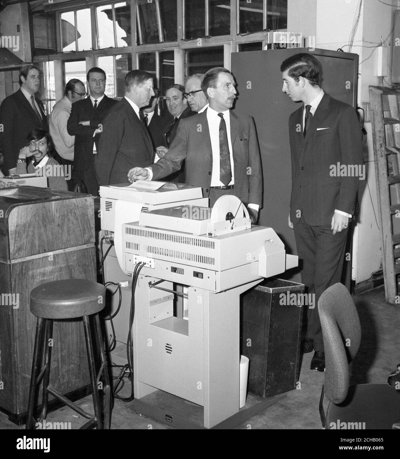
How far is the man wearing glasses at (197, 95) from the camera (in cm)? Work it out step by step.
Endpoints: (192, 74), (197, 112)
Physical size: about 29.3 cm
Size in the image = sqrt((197 - 192)^2 + (112 - 74)^2) = 38 px
Focal length: about 530 px
Distance from the camera = focal length * physical size / size in the image = 530 * 29.3 / 38 = 408.7 cm
